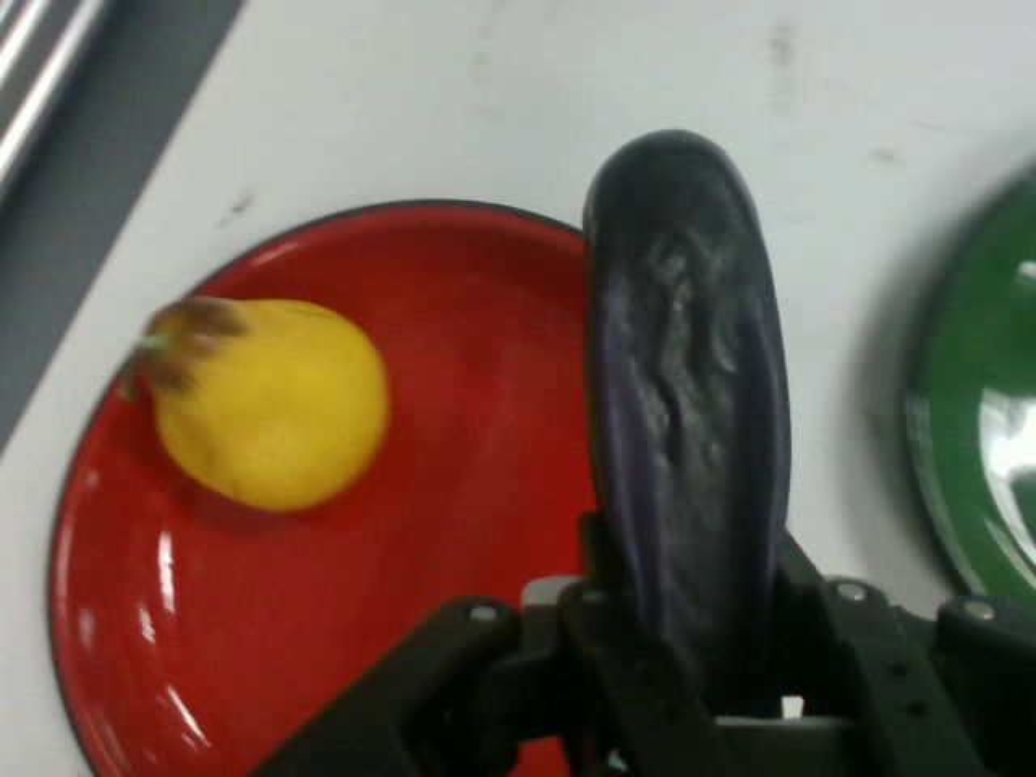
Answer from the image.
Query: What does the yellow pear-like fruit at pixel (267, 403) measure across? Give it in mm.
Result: 77 mm.
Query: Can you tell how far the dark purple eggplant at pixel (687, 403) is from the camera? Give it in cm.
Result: 14.9 cm.
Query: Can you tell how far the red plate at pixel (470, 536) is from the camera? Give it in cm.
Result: 35.1 cm.
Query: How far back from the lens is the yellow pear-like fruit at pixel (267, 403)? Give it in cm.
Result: 31.4 cm.
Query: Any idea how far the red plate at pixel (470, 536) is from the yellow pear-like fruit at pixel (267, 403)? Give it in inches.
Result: 3.5 in.
